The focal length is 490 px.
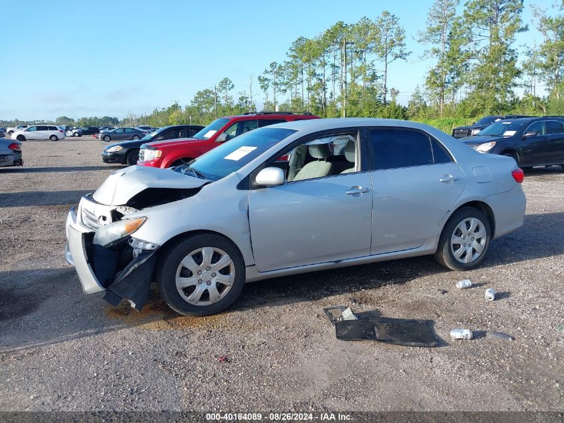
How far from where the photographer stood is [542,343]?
3.84 meters

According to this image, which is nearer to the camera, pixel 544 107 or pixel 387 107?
pixel 544 107

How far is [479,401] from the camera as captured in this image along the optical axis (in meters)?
3.09

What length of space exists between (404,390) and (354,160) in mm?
2496

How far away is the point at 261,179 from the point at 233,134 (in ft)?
25.1

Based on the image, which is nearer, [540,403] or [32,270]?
[540,403]

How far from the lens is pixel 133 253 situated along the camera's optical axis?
4.23 m

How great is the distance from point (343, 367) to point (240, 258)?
1392mm

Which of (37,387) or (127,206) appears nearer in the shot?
(37,387)

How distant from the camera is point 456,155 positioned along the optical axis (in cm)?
543

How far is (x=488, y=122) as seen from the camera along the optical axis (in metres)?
23.7

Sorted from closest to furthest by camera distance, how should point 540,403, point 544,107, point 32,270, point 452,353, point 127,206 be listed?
point 540,403 < point 452,353 < point 127,206 < point 32,270 < point 544,107

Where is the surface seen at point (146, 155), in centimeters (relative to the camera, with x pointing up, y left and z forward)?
(135, 326, 1172)

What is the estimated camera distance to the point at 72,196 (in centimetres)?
1135

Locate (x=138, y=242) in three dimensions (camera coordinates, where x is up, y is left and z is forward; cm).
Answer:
(-26, 120, 411)

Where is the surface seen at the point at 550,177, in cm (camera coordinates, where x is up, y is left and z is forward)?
(99, -779, 1417)

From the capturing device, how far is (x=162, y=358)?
3.65 meters

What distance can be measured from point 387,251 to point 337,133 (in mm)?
1326

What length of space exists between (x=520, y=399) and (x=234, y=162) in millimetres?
3165

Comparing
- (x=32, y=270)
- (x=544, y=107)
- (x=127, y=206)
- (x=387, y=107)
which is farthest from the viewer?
(x=387, y=107)

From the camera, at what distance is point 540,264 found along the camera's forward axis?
5.82m

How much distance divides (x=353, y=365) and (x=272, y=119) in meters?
9.45

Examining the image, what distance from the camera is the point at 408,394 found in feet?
10.4
